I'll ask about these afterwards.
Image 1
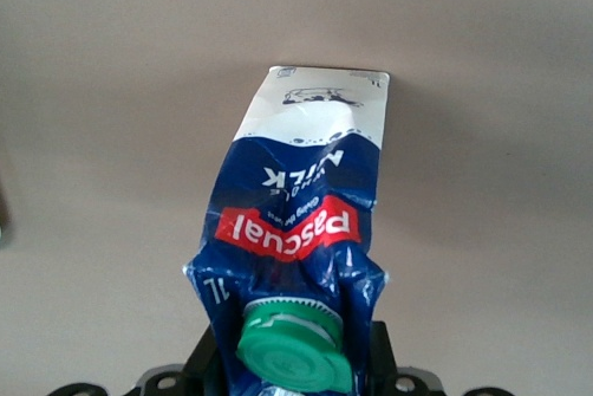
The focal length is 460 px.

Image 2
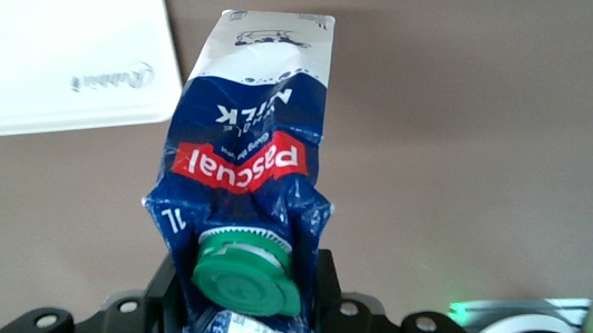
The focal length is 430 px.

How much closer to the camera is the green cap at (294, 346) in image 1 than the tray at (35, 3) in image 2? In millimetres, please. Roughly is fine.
276 millimeters
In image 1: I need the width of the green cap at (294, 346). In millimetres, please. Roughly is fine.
31 millimeters
